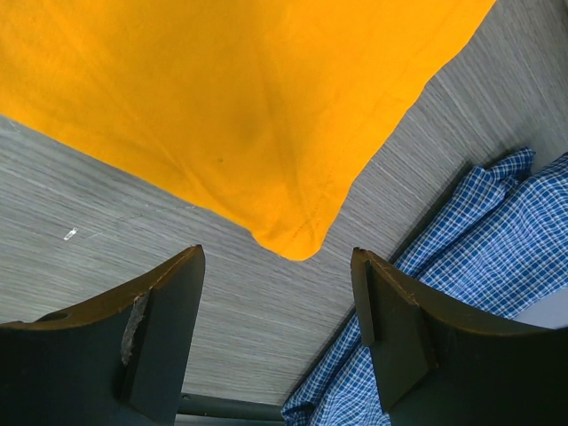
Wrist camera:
The forward distance from the fingertips along the gripper's axis to the orange cloth at pixel [249, 106] is 0.076 metres.
The forward distance from the fingertips along the gripper's axis to the blue checked cloth at pixel [492, 250] is 0.062 metres.
To bring the tool in line with the blue checked cloth at pixel [492, 250], nudge it right.
Seen from the wrist camera, the orange cloth at pixel [249, 106] is offset from the fingertips by 0.016 metres left.
